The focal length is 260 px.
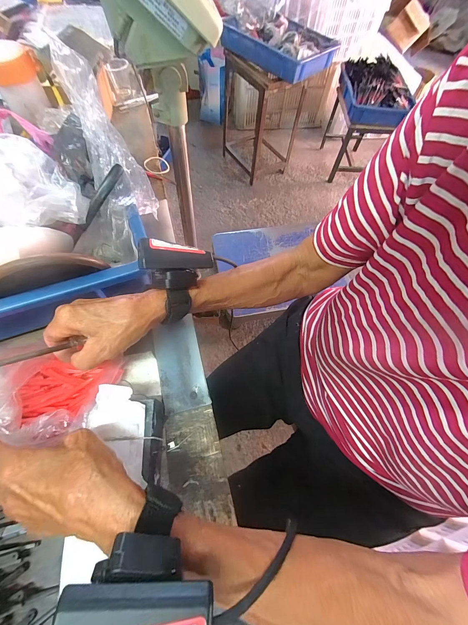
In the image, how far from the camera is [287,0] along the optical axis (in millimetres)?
1188

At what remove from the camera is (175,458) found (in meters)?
0.274

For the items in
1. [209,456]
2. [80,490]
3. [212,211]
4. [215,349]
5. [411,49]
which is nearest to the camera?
[80,490]

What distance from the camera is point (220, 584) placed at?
153 mm

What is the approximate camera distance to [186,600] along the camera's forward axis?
123 millimetres

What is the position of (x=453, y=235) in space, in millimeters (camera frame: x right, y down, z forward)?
(150, -52, 181)

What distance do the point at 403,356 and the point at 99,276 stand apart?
301 millimetres

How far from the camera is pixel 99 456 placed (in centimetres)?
18.1

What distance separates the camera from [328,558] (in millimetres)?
166

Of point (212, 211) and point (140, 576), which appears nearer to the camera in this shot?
point (140, 576)

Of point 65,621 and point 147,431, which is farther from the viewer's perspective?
point 147,431

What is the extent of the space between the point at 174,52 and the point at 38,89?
0.236 metres

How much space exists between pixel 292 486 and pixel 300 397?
0.401 ft

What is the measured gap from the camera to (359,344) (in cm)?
27.5

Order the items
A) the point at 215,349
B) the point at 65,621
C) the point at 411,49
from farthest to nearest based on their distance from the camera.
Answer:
the point at 411,49 → the point at 215,349 → the point at 65,621

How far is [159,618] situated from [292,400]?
312 mm

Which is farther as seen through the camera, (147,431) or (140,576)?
(147,431)

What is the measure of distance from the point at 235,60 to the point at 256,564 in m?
1.468

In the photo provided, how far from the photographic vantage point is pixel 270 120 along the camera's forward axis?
1.599 m

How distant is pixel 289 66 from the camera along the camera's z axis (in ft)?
3.209

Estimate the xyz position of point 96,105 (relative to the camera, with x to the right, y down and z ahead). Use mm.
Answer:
(-178, -268, 342)

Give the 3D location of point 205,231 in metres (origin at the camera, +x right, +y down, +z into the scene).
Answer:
(-0.139, -0.389, 1.269)

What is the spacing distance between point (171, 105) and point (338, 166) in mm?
1142
